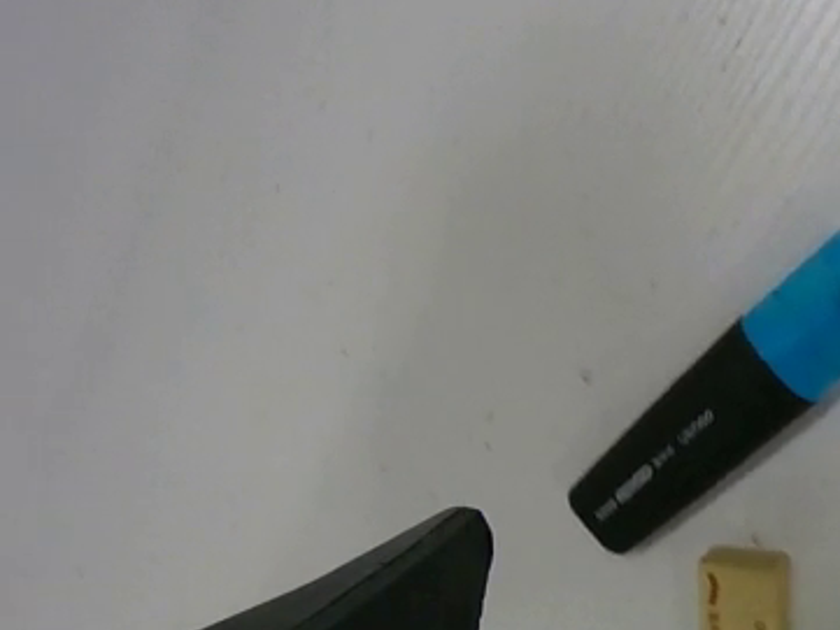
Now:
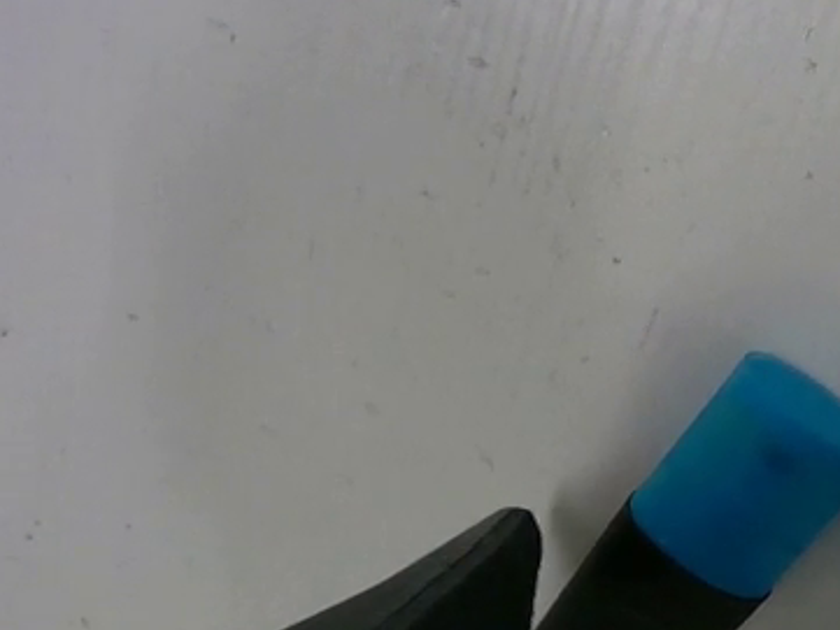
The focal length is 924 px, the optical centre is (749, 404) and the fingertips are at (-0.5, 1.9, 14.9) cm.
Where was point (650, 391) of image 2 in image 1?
[773, 253]
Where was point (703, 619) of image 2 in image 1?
[769, 407]
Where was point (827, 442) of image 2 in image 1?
out of view
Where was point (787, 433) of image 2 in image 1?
out of view
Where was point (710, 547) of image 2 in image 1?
[787, 352]
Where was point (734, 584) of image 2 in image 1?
[795, 384]
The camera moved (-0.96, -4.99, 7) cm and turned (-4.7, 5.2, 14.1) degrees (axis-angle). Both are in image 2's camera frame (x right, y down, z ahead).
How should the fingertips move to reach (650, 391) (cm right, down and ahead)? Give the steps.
In image 1: (773, 253)
Lens distortion: small
Without the rotation = (773, 253) rotated by (4.7, -5.2, -14.1) degrees = (642, 183)
Shift in y = 183 - 391 = -208 px
Pixels from centre = 183 - 404 = -221 px
Depth = (focal length * move down - pixels from centre * move ahead) / shift = (924 * (-4.99) - (-221) * 7) / (-208) = (-4610.76 - (-1547)) / (-208) = -3063.76 / (-208) = 14.7 cm
Right of the camera = (x - centre x) * depth / focal length = (650 - 749) * 14.7 / 924 = -1.6 cm
Down from the camera = (y - centre y) * depth / focal length = (391 - 404) * 14.7 / 924 = -0.2 cm
Offset = (right, down, depth) - fingertips = (-1.6, -0.2, 14.7) - (-0.5, 1.9, 14.9) = (-1.1, -2.1, -0.2) cm
Between the fingers? maybe
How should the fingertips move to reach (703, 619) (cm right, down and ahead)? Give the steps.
In image 1: (769, 407)
Lens distortion: small
Without the rotation = (769, 407) rotated by (4.7, -5.2, -14.1) degrees = (677, 337)
Shift in y = 337 - 619 = -282 px
Pixels from centre = 337 - 404 = -67 px
Depth = (focal length * move down - pixels from centre * move ahead) / shift = (924 * (-4.99) - (-67) * 7) / (-282) = (-4610.76 - (-469)) / (-282) = -4141.76 / (-282) = 14.7 cm
Right of the camera = (x - centre x) * depth / focal length = (703 - 749) * 14.7 / 924 = -0.7 cm
Down from the camera = (y - centre y) * depth / focal length = (619 - 404) * 14.7 / 924 = 3.4 cm
Offset = (right, down, depth) - fingertips = (-0.7, 3.4, 14.7) - (-0.5, 1.9, 14.9) = (-0.2, 1.5, -0.2) cm
Between the fingers? yes
